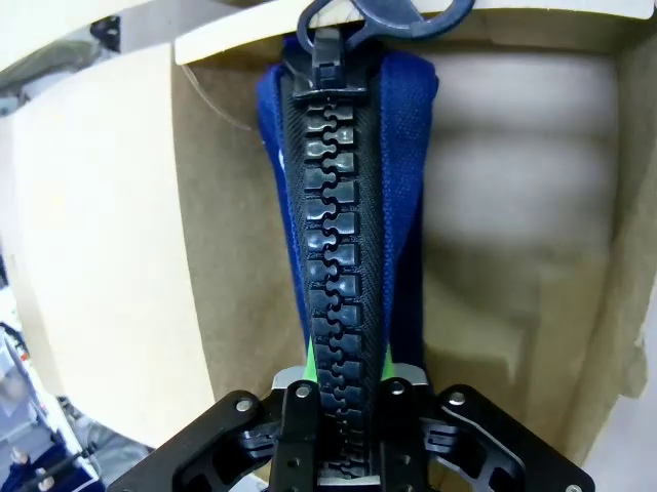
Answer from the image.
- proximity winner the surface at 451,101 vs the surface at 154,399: The surface at 451,101.
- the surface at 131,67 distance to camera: 14.5 centimeters.
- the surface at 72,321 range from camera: 20.2 centimeters.
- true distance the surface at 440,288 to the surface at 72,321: 23.1 centimeters.
